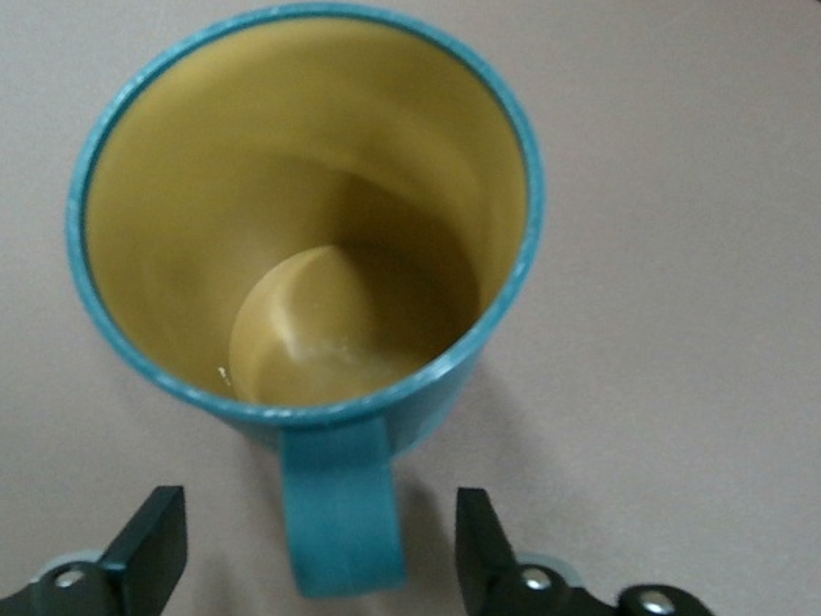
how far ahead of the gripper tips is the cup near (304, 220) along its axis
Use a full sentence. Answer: Along the gripper's pointing direction, the cup near (304, 220) lies ahead of the fingertips by 2.9 centimeters.
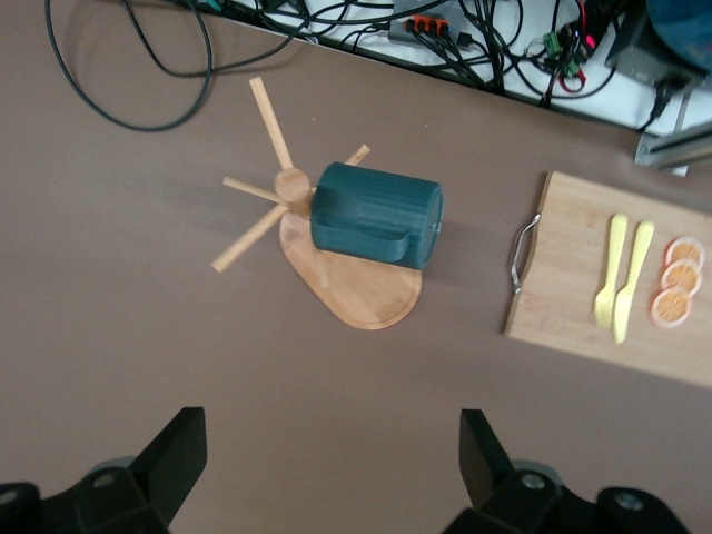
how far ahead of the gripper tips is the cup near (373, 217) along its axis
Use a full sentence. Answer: Along the gripper's pointing direction, the cup near (373, 217) lies ahead of the fingertips by 17.1 centimeters.
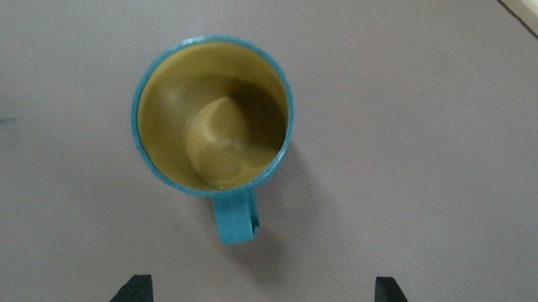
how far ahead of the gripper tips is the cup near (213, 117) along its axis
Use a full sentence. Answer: Along the gripper's pointing direction, the cup near (213, 117) lies ahead of the fingertips by 12.4 centimeters.
